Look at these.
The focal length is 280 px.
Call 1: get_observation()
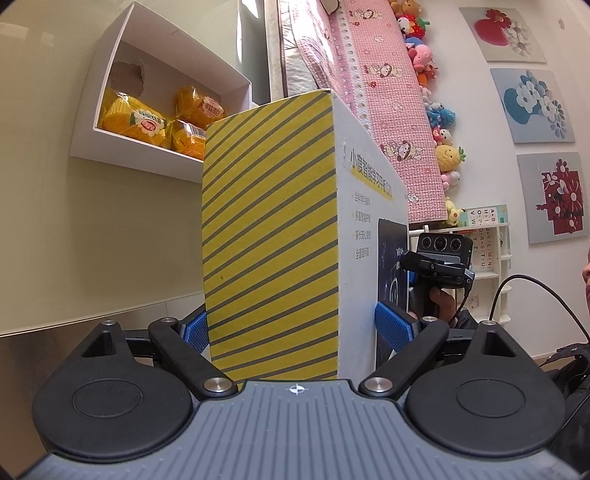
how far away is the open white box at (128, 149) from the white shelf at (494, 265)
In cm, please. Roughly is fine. 180
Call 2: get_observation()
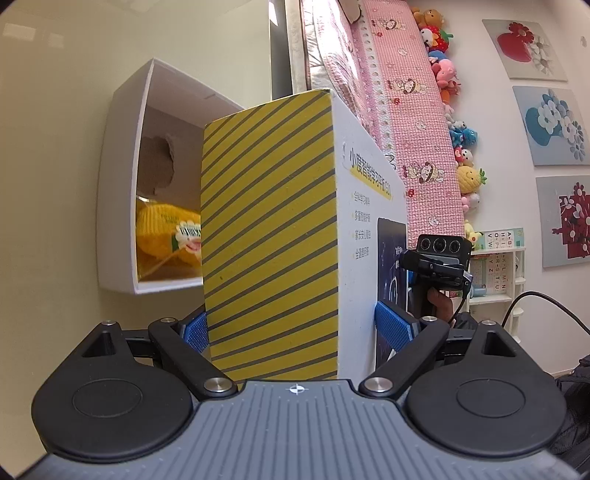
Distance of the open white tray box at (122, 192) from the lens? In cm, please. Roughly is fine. 15
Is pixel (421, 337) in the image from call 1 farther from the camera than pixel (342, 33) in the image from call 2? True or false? false
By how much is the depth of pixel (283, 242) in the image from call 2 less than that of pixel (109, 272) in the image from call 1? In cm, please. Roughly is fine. 12
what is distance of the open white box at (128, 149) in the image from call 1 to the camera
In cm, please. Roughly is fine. 21
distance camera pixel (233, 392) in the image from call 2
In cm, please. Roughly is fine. 6
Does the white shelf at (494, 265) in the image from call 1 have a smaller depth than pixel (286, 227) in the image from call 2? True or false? false
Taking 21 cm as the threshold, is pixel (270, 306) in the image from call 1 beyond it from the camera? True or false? false
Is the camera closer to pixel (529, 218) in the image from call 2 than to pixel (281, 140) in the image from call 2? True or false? false
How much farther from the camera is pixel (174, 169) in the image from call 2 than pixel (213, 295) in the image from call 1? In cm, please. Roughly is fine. 13
